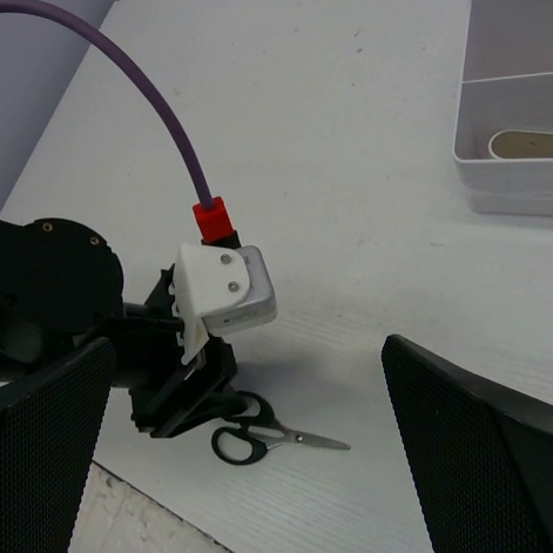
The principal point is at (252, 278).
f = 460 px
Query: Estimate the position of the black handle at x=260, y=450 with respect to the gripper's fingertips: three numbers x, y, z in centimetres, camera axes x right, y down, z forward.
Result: (0.8, 11.9, 21.7)
